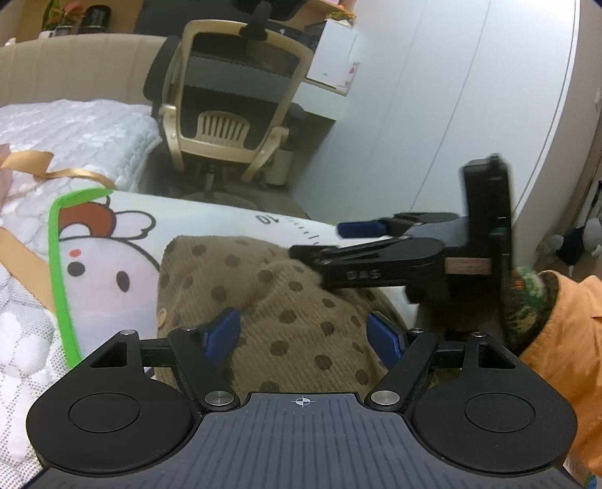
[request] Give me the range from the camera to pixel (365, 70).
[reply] 120.9cm
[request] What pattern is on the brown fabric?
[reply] Dark polka dots
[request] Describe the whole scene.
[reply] A black gripper with blue pads is in front of a brown fabric item lying on a white surface with a cartoon character, and a second similar gripper reaches in from the right beside an orange sleeve. A bed with white quilted bedding is on the left. An office chair and tall white panels are in the background.
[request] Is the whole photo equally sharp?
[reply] No, the black gripper on the right is blurry while much of the rest is fairly clear.
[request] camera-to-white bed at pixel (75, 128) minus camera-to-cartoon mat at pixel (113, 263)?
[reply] 30.8cm
